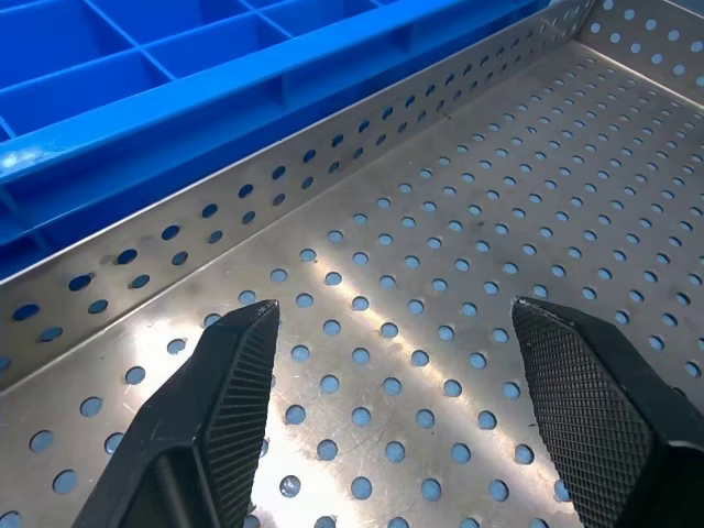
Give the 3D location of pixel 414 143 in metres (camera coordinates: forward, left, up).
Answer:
(0.248, -0.040, 0.068)

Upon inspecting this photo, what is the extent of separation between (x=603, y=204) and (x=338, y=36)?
0.559 ft

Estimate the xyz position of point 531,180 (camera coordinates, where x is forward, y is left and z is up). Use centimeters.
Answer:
(24.5, -10.6, 4.7)

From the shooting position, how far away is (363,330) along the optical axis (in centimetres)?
18.0

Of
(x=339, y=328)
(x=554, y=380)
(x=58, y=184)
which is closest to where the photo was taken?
(x=554, y=380)

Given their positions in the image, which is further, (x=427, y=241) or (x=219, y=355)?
(x=427, y=241)

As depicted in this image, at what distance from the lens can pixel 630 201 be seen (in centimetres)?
24.4

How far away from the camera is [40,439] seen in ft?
0.478

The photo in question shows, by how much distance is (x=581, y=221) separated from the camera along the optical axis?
23.1cm

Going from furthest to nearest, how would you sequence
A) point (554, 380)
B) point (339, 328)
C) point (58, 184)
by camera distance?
1. point (339, 328)
2. point (58, 184)
3. point (554, 380)

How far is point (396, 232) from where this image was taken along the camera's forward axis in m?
0.212

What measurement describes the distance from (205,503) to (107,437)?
0.110m

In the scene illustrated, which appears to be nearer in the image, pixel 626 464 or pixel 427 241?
pixel 626 464

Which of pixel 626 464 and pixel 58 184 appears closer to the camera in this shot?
pixel 626 464

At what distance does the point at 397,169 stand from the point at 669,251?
0.490ft

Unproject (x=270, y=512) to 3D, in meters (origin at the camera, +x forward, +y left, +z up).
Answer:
(0.138, 0.024, -0.080)

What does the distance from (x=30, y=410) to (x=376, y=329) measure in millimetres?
129

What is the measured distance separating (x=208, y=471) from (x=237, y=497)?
0.044 feet

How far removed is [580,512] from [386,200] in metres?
0.170

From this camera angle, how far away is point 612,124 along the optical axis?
0.286 meters

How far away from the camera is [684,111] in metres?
0.302

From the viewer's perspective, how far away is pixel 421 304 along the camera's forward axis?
7.55 inches

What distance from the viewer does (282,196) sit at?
195 millimetres
